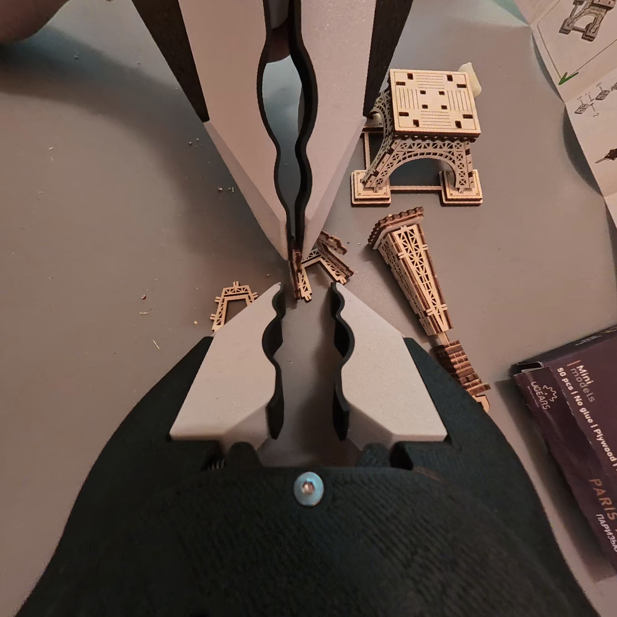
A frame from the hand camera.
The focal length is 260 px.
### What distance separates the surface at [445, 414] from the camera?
The distance from the camera to the surface at [445, 414] is 68 mm.

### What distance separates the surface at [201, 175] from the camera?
The distance from the camera to the surface at [201, 175] is 180 mm.

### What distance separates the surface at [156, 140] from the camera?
The distance from the camera to the surface at [156, 140] is 189 mm.

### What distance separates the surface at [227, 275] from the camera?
The distance from the camera to the surface at [227, 275] is 159 mm.

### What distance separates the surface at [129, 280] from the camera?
The distance from the camera to the surface at [129, 280] is 159 mm.

